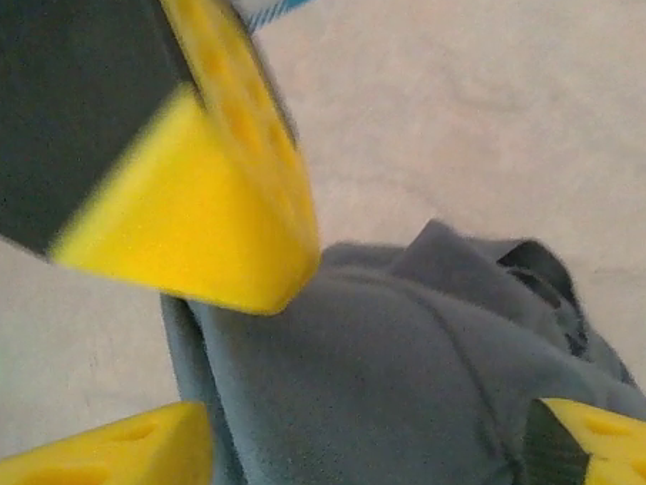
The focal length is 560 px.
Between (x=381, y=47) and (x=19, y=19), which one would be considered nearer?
(x=19, y=19)

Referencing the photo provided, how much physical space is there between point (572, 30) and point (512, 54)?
0.060m

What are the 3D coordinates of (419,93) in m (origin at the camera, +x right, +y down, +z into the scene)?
(0.087, -0.133, 0.491)

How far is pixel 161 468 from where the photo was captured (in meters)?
0.078

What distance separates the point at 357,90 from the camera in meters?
0.519

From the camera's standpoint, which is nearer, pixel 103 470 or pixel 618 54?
pixel 103 470

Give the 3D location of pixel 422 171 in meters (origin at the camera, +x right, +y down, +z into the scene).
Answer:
(0.079, -0.056, 0.434)

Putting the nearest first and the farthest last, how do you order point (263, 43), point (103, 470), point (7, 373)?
1. point (103, 470)
2. point (7, 373)
3. point (263, 43)

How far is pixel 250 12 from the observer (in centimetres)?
68.8

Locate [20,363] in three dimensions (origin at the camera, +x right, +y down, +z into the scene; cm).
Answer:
(-22.5, 9.0, 43.5)

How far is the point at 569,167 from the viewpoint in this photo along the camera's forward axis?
0.395 metres

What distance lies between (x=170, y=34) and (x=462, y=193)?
34.9 centimetres

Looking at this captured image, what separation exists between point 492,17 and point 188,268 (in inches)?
20.69

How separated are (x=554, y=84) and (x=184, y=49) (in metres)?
0.433

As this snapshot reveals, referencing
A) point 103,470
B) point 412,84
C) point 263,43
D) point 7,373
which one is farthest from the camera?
point 263,43

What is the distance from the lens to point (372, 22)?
22.93 inches

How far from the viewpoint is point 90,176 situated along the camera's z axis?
87 millimetres

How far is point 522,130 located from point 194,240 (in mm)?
394

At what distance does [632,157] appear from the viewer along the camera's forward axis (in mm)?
384

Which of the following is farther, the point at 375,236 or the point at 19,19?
the point at 375,236

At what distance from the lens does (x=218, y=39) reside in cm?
10.9

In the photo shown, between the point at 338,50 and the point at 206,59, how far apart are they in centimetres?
50.1

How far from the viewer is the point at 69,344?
16.98 inches
